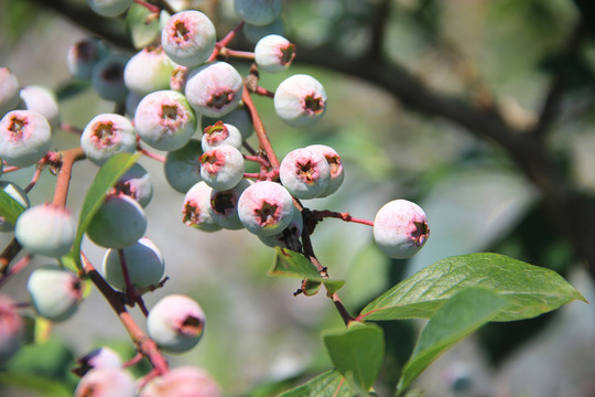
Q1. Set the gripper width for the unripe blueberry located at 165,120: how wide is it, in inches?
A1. Looks like 0.5 inches.

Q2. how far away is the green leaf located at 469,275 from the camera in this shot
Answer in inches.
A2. I'd say 6.9 inches.

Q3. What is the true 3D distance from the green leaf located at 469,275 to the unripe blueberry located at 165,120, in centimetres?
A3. Straight line: 7.1 centimetres.

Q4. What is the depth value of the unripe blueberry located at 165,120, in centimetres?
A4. 17.6 centimetres.

